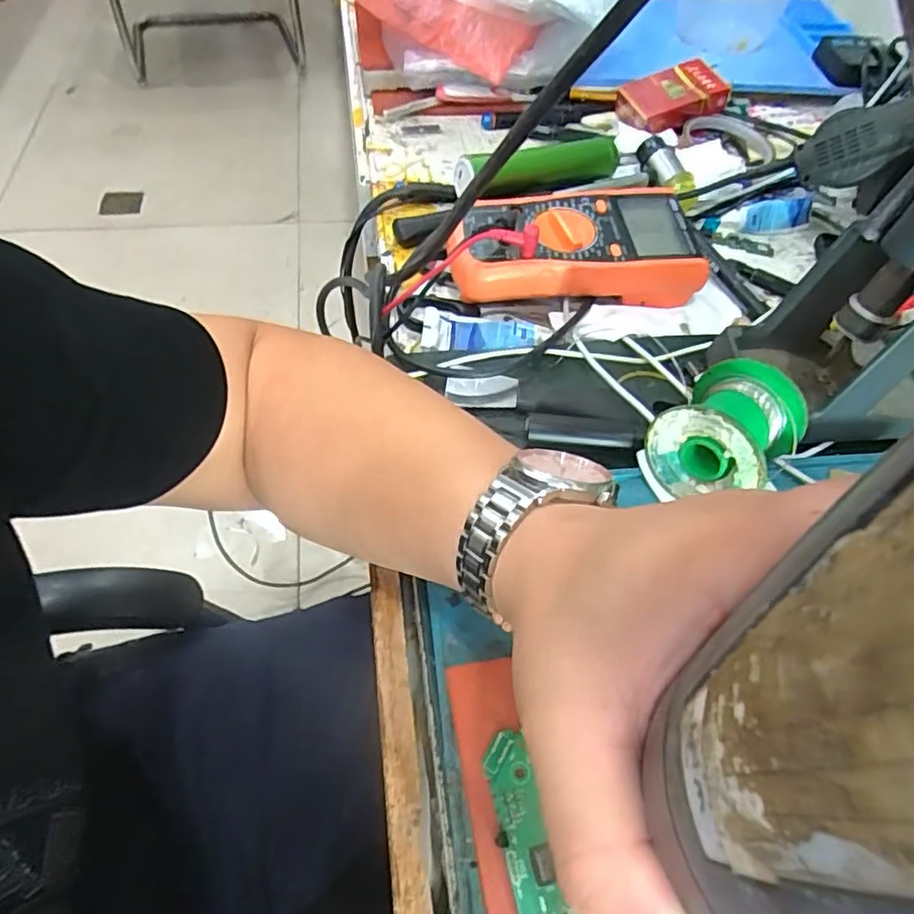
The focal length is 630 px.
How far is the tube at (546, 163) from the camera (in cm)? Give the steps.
Edge pixels: (453, 181), (619, 156)
Actual size ≈ 13.9 cm
Size in the image = sqrt((619 - 453)^2 + (181 - 156)^2) = 168 px
Depth = focal length * actual size / size in the image = 630 * 13.9 / 168 = 52.1 cm
